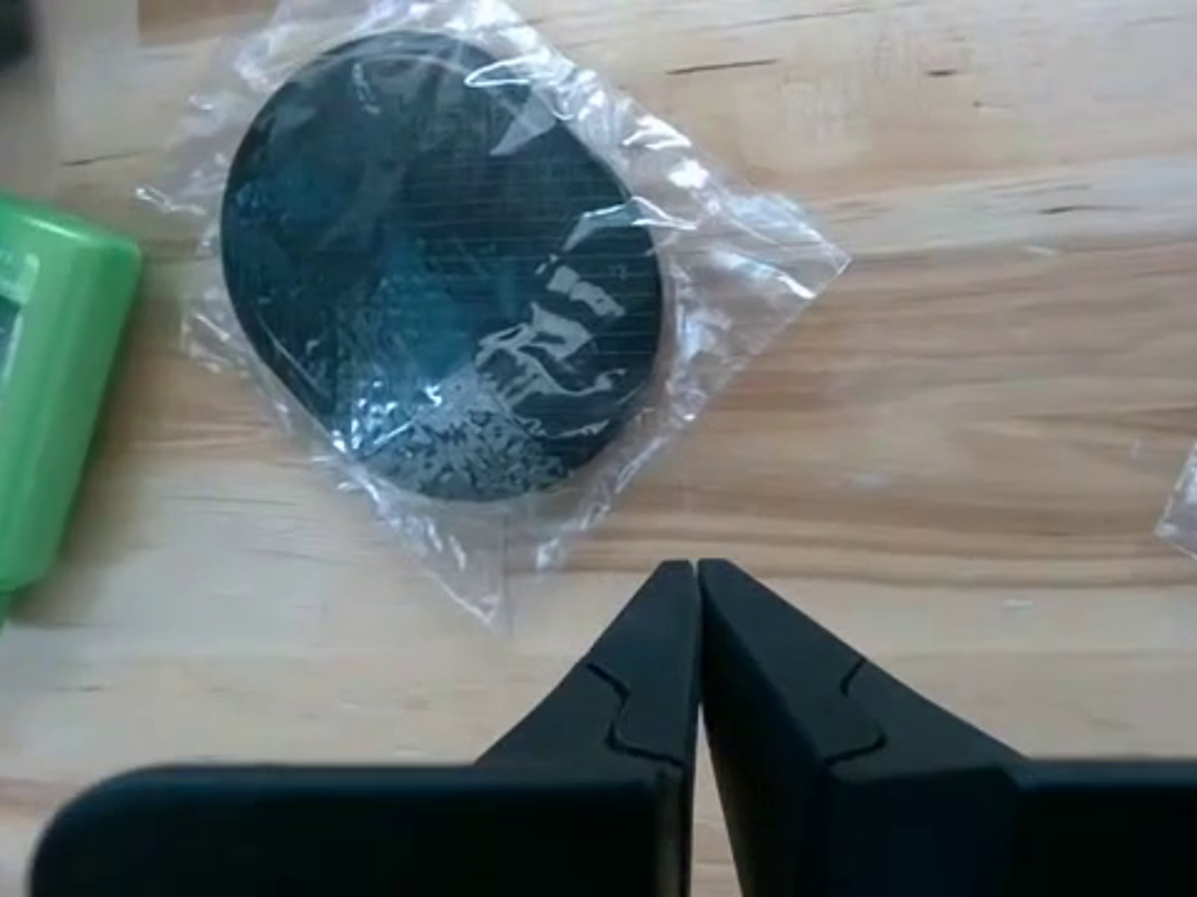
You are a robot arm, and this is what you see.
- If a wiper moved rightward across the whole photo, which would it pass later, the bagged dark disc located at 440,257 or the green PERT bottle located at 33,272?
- The bagged dark disc
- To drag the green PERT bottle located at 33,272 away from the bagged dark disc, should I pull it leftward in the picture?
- Yes
